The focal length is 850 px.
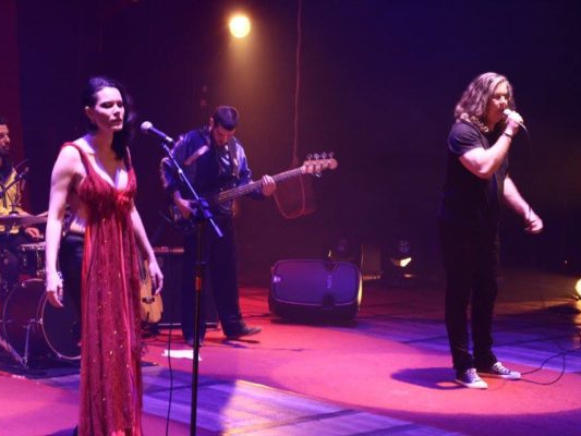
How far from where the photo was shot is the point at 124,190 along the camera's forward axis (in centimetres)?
344

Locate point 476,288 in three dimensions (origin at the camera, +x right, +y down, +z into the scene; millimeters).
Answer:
(1132, 427, 5127)

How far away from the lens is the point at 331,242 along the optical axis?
34.3 feet

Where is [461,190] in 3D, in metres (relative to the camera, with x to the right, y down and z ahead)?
(0.98, -0.16, 4.86)

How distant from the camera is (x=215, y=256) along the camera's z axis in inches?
255

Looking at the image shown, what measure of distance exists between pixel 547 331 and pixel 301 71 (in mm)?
5706

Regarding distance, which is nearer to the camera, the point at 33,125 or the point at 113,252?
the point at 113,252

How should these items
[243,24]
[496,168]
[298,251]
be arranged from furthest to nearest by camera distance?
1. [298,251]
2. [243,24]
3. [496,168]

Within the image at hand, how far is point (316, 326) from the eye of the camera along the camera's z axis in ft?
24.4

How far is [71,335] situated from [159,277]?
224 centimetres

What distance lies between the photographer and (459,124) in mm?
4852

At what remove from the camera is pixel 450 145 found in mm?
4825

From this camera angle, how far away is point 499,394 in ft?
15.7

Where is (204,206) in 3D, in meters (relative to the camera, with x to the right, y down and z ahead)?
(-0.36, -0.05, 3.55)

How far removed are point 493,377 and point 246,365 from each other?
1595 millimetres

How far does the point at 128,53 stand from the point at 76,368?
4.53 meters

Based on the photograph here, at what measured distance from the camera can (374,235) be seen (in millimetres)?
12103

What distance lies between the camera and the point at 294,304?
7.48m

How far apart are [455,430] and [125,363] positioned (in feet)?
5.36

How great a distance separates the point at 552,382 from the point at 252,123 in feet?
23.8

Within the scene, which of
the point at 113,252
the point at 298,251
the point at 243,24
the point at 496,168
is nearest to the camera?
the point at 113,252

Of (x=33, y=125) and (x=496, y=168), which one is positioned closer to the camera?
(x=496, y=168)

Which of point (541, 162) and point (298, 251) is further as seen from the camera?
point (298, 251)
